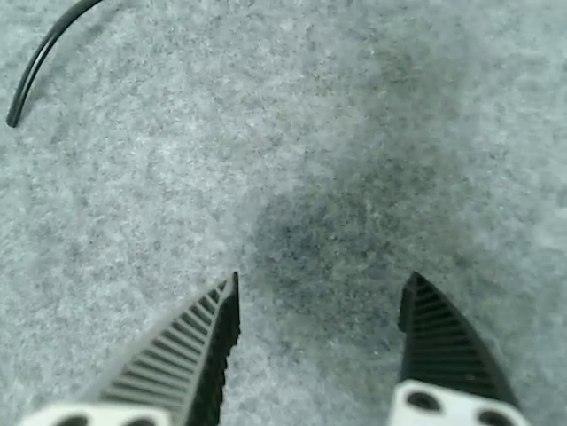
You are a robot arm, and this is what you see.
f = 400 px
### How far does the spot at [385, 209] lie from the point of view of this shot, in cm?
The spot at [385, 209] sits about 14.9 cm away.

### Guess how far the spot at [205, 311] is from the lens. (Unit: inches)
Somewhere near 4.1 in.

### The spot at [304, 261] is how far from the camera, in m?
Close to 0.149 m.

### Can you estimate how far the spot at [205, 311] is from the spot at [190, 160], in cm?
The distance is about 7.3 cm.

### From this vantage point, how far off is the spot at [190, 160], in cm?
15.8 cm or so.

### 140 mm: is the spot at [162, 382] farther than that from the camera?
no

